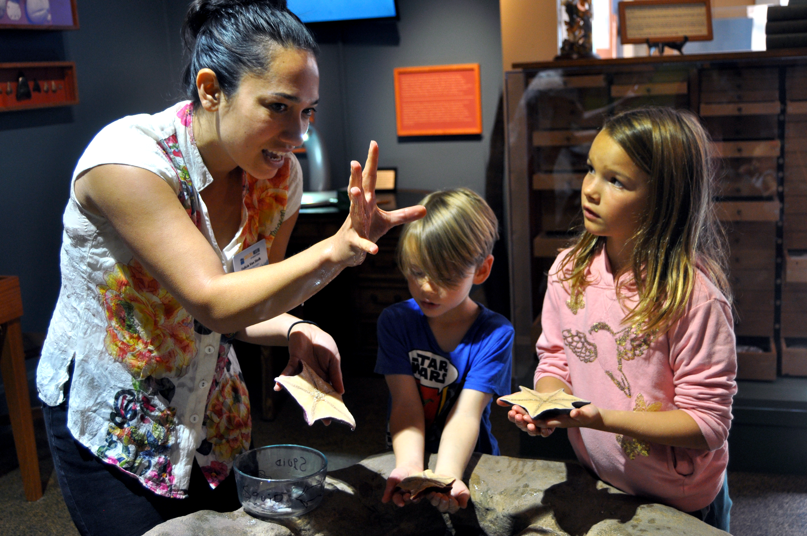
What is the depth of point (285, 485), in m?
1.214
